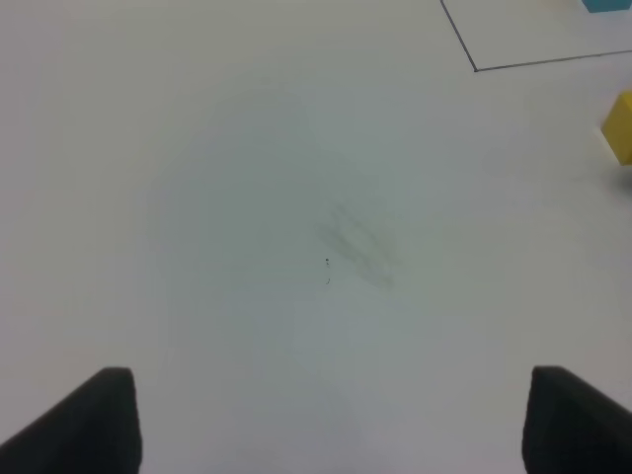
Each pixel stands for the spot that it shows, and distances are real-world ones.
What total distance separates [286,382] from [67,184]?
0.720ft

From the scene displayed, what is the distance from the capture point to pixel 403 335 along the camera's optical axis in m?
0.360

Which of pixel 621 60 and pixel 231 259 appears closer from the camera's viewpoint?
pixel 231 259

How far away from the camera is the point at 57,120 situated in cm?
47.0

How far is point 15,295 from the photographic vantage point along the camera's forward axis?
383 mm

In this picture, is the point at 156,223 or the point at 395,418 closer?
the point at 395,418

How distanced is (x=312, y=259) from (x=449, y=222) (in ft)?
0.316

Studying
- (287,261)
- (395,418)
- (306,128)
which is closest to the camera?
(395,418)

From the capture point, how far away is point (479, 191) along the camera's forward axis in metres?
0.420

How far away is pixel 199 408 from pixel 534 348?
0.643 feet

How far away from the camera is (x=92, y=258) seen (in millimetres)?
397

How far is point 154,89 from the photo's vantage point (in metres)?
0.487

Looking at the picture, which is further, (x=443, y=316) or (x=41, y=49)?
(x=41, y=49)

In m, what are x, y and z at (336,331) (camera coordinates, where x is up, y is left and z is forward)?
(-0.059, -0.013, 0.363)

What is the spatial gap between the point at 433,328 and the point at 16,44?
429 millimetres

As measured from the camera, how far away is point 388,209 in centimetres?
41.3

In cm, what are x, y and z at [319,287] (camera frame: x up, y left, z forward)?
(-3.4, -0.3, 38.0)

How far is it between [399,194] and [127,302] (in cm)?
19.5

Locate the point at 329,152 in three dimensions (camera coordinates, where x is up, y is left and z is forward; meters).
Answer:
(0.060, -0.011, 0.444)

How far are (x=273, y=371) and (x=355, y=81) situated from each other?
0.251 metres

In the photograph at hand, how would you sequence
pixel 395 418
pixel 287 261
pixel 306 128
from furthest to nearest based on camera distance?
pixel 306 128
pixel 287 261
pixel 395 418

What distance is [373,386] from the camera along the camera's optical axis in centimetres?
34.3

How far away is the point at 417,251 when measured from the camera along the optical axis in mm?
393
